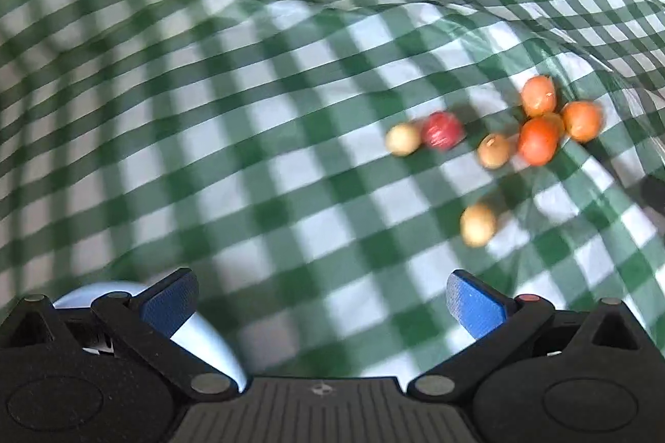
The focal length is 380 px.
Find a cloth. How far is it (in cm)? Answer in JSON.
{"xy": [181, 43], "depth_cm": 36.8}
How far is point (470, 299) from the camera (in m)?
0.118
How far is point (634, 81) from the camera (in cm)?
32.6
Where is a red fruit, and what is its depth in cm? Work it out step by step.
Location: (442, 131)
Endpoints: (442, 111), (442, 149)
Apparent span = 149 - 111 = 38 px
Physical span ~ 3.0 cm
Distance from the camera = focal length * physical span / apparent span = 380 * 3.0 / 38 = 30.0 cm
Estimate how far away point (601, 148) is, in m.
0.287
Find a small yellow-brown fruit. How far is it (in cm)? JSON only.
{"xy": [477, 221], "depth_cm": 24.6}
